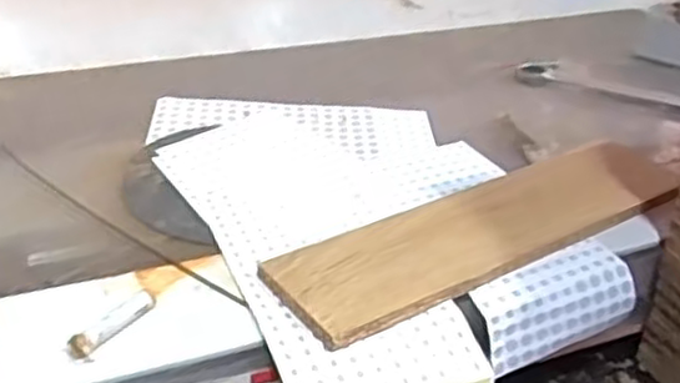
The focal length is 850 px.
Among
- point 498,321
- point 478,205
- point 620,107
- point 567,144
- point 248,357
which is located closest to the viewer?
point 248,357

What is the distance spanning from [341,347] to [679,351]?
0.945 feet

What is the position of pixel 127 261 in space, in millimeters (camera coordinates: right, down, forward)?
(-148, 49, 597)

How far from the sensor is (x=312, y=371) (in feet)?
1.709

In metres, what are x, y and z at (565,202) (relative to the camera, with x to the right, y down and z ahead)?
(0.184, 0.009, 0.690)

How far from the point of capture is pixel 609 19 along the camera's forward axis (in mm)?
971

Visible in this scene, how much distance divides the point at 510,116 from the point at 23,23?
52.2 cm

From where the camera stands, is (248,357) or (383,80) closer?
(248,357)

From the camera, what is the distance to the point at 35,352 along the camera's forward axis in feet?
1.687

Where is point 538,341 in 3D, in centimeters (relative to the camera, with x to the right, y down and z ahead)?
(14.2, 10.7, 60.7)

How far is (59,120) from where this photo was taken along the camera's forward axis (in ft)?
2.513

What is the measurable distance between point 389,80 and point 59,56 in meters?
0.334

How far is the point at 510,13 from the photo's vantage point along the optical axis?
1.056 metres

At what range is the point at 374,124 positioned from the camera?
2.603ft

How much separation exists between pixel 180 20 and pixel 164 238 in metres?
0.399

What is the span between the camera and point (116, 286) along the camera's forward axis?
568mm

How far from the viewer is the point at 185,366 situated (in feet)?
1.716

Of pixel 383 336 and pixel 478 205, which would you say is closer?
pixel 383 336

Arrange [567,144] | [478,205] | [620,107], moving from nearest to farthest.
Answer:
[478,205]
[567,144]
[620,107]

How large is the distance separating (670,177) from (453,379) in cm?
28.7

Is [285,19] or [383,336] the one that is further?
[285,19]

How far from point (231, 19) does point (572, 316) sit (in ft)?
1.763

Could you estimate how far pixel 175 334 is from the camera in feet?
1.761
